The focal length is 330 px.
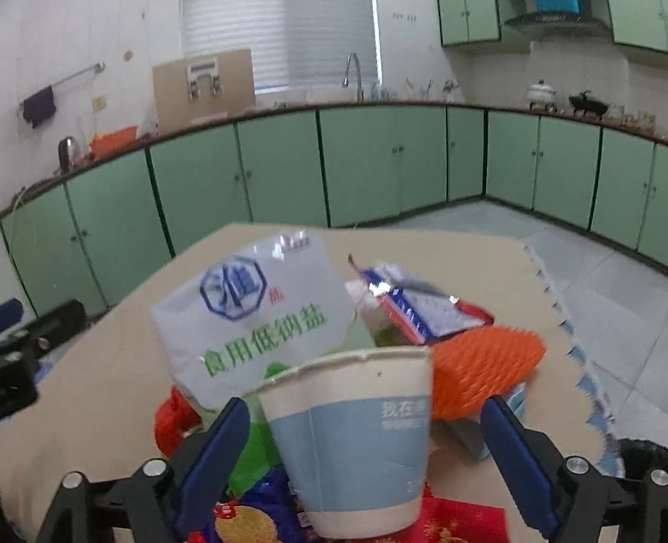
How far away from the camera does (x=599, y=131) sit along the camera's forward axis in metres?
1.361

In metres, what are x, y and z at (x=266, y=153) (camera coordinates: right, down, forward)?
(-0.350, -0.602, 1.561)

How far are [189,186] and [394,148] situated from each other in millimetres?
1188

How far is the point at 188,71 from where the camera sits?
1377 mm

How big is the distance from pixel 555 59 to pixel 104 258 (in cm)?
335.3

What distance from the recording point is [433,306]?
0.258 meters

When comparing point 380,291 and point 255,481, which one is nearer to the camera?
point 255,481

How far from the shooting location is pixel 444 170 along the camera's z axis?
6.979 ft

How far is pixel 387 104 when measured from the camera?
1.738 metres

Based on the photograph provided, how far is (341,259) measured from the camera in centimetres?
44.5

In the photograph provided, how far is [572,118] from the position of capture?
1.507 metres

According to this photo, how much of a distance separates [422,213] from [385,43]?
4.734 ft

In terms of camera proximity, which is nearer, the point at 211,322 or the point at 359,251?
the point at 211,322

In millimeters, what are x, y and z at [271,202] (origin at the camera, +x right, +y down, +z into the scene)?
(-329, -367, 1683)

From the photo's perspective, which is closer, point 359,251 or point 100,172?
point 359,251

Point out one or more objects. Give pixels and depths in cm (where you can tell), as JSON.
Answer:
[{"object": "orange foam net", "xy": [482, 368]}, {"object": "white salt bag", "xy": [264, 315], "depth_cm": 18.7}, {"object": "white-and-blue paper cup", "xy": [360, 437], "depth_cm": 11.9}]

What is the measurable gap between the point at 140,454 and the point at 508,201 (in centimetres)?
258.5

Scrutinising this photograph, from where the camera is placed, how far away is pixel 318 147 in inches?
66.15
